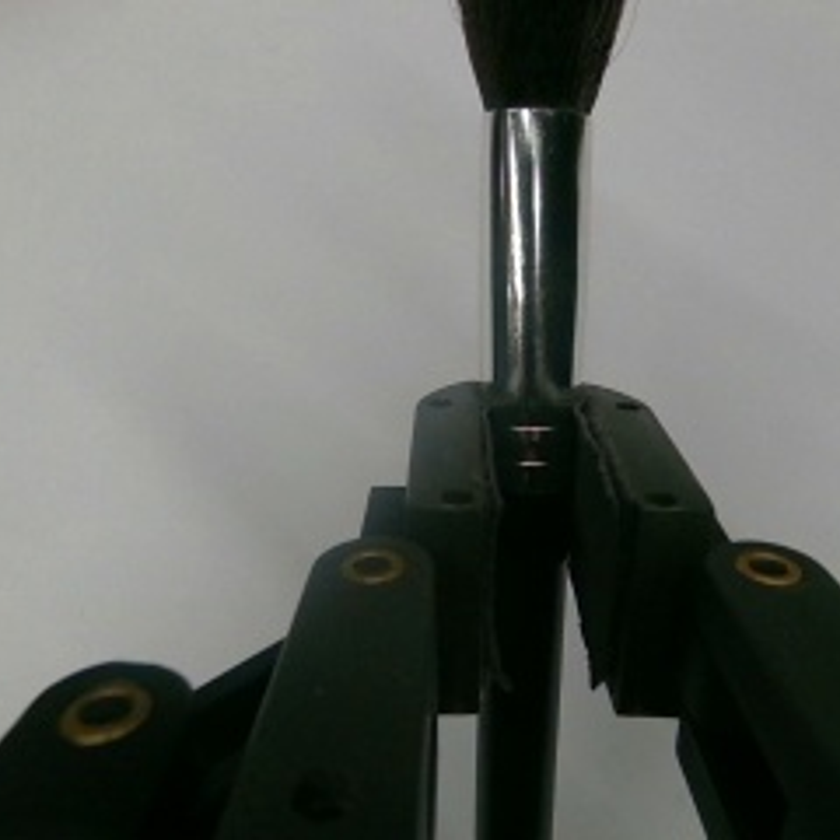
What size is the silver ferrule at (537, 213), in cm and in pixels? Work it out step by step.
Physical span ≈ 3.0 cm
Endpoints: (537, 110), (537, 400)
Span in the image = 400 - 110 = 290 px
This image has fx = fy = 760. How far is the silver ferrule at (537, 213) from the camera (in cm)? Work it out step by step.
Distance = focal length · physical span / span in the image = 760 · 3.0 / 290 = 7.9 cm
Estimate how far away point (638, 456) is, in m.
0.083
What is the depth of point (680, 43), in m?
0.231
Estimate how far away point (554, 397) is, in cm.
8.5
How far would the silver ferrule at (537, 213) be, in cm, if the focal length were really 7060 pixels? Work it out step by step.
Distance = focal length · physical span / span in the image = 7060 · 3.0 / 290 = 73.0 cm
